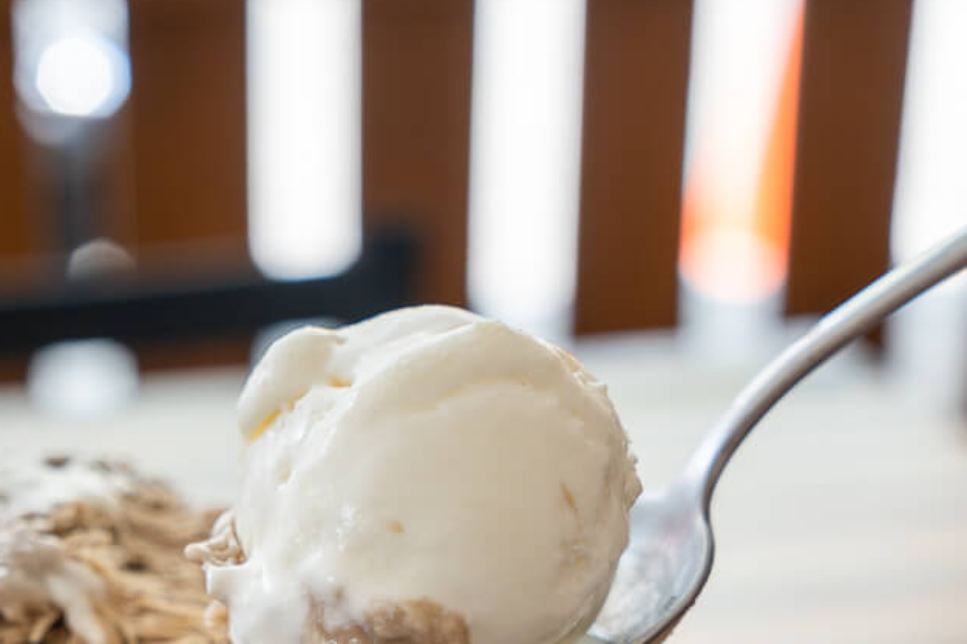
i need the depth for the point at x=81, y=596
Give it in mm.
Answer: About 282 mm from the camera.
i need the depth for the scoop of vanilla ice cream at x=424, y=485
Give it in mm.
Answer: About 258 mm from the camera.
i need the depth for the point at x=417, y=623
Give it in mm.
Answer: About 256 mm from the camera.
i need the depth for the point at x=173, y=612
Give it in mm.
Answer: About 286 mm from the camera.
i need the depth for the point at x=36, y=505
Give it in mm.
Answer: About 289 mm from the camera.
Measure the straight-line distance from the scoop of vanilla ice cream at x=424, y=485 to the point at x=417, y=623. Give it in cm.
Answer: The distance is about 1.5 cm.
